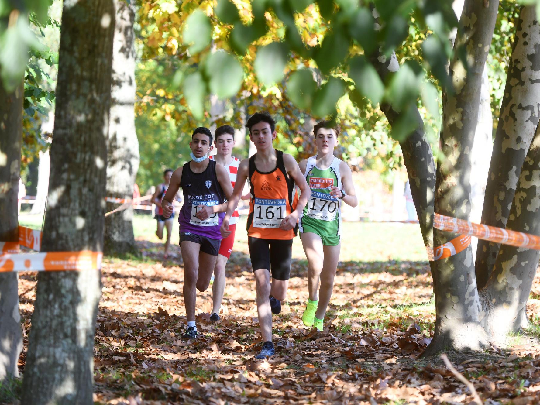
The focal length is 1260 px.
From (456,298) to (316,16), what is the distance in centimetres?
973

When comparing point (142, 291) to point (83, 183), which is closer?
point (83, 183)

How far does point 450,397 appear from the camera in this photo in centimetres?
776

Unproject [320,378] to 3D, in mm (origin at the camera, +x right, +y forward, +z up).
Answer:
(364, 9032, -1259)

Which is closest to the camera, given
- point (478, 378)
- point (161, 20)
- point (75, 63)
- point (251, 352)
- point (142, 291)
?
point (75, 63)

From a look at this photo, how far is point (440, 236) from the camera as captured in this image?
9.69 m

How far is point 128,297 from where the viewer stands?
17778mm

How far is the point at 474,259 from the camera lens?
16817mm

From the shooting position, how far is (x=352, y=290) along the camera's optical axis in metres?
20.8

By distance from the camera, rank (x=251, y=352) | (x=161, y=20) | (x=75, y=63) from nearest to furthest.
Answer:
(x=75, y=63) → (x=251, y=352) → (x=161, y=20)

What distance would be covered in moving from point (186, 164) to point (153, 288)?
6.75 meters

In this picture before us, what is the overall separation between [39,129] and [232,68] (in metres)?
20.6

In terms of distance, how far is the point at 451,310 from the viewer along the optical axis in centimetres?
986

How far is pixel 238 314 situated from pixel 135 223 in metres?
44.4

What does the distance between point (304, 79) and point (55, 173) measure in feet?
8.73

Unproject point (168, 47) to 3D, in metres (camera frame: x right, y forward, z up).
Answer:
(-2.00, 24.79, 3.04)

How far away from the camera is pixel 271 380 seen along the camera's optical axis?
8.86 m

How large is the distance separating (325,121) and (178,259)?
25.1 m

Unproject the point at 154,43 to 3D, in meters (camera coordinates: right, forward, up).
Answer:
(-2.29, 24.90, 3.14)

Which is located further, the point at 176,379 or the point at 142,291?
the point at 142,291

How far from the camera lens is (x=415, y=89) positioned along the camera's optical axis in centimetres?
386

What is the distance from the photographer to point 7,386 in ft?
24.7

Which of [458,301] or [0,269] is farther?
[458,301]
